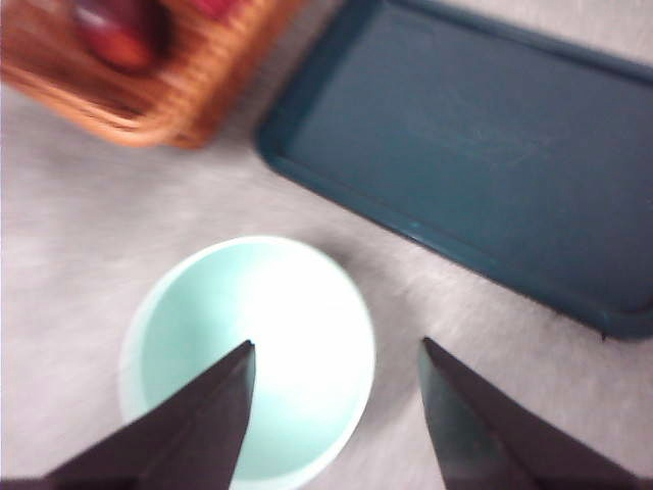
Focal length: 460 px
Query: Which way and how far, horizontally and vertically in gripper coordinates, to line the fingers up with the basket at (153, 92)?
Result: 13.2 cm to the left, 5.3 cm up
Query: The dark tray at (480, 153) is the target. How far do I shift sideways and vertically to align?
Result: 8.7 cm to the right, 2.2 cm up
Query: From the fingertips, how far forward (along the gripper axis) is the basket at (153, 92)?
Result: 24.9 cm
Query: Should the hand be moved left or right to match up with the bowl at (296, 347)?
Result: left
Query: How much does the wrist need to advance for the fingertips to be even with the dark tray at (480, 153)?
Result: 17.4 cm
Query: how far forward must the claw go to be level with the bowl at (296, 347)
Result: 12.1 cm
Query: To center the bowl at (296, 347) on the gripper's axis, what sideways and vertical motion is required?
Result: 2.3 cm to the left, 8.0 cm down
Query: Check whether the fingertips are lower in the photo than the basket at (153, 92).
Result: yes
